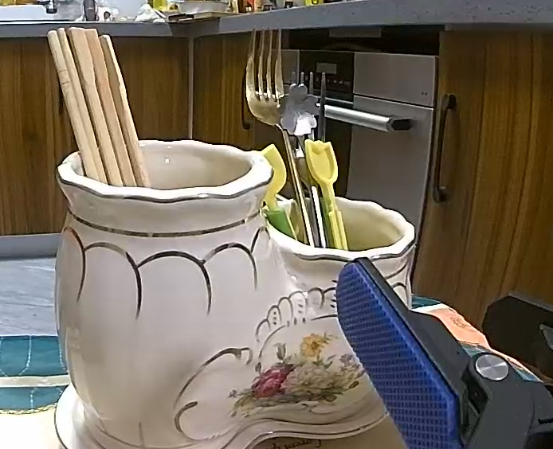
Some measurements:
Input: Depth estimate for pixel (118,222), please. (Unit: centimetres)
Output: roughly 16 centimetres
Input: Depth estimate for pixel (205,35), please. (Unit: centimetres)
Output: roughly 141 centimetres
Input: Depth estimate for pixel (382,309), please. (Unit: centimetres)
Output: roughly 10 centimetres
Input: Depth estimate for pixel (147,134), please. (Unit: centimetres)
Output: roughly 156 centimetres
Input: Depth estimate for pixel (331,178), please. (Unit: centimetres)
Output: roughly 27 centimetres
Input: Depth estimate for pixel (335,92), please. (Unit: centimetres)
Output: roughly 90 centimetres
